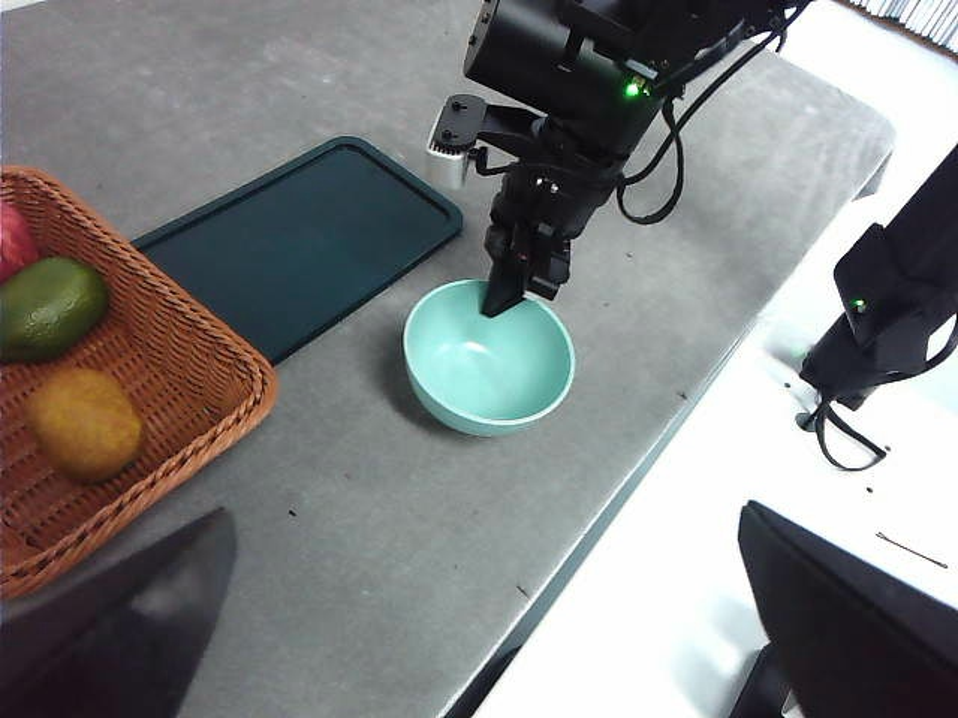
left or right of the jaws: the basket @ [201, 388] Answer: To center on the basket, the arm must translate left.
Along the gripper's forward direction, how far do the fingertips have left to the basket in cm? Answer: The basket lies ahead of the gripper tips, along the gripper axis, by 32cm.
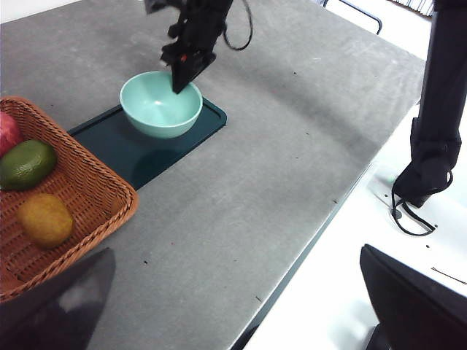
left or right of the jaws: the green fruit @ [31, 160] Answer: To center on the green fruit @ [31, 160], the arm must translate left.
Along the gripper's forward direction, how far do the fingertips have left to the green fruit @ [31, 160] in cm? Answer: The green fruit @ [31, 160] lies ahead of the gripper tips, along the gripper axis, by 32cm.
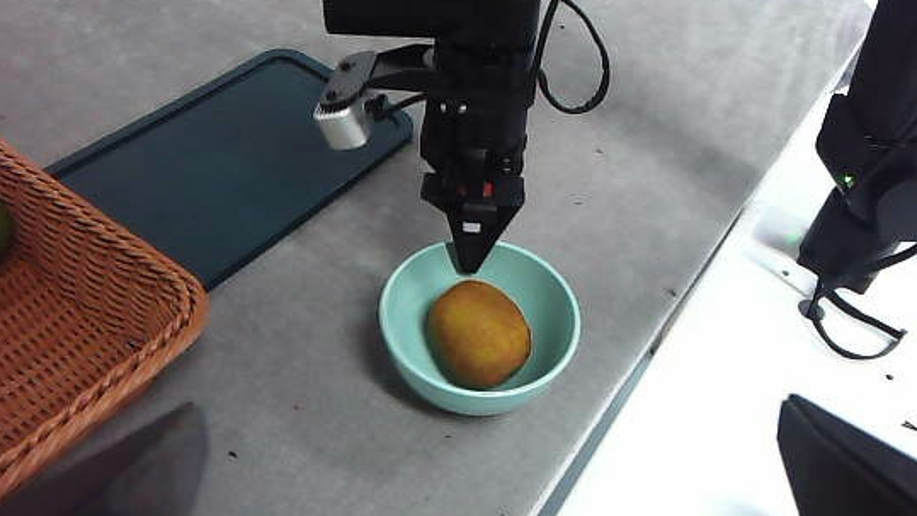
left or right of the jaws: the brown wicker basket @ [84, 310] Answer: To center on the brown wicker basket, the arm must translate left.
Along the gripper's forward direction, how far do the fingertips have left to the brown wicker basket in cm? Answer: The brown wicker basket lies ahead of the gripper tips, along the gripper axis, by 32cm.
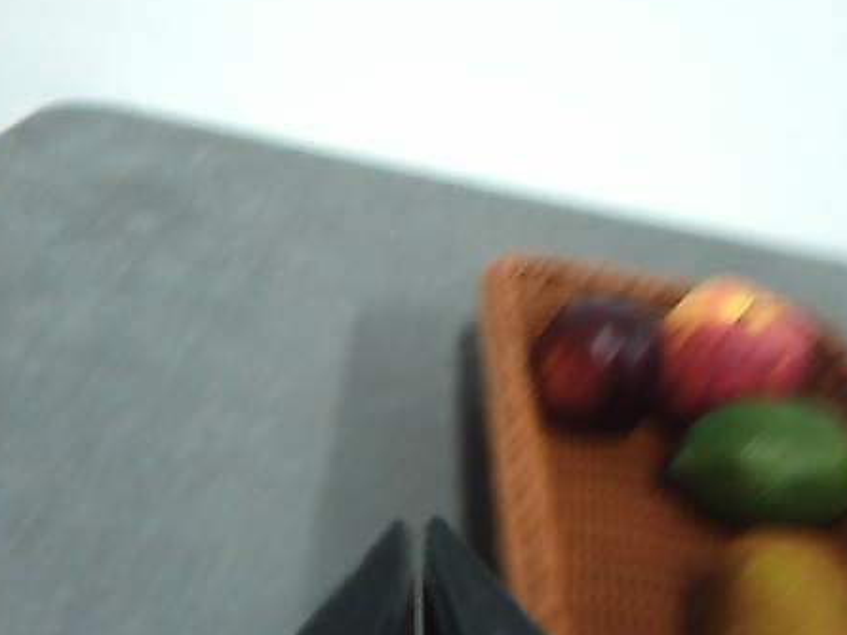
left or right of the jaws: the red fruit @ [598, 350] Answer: To center on the red fruit @ [598, 350], the arm must translate right.
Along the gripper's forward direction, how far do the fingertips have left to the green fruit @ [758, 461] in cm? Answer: The green fruit @ [758, 461] lies ahead of the gripper tips, along the gripper axis, by 21cm.
